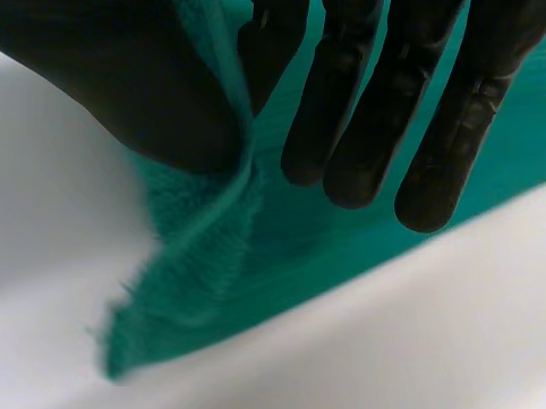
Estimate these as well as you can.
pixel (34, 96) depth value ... 22 centimeters.
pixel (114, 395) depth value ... 22 centimeters.
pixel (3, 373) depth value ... 21 centimeters.
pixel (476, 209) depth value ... 31 centimeters.
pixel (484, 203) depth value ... 31 centimeters.
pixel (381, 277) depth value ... 28 centimeters.
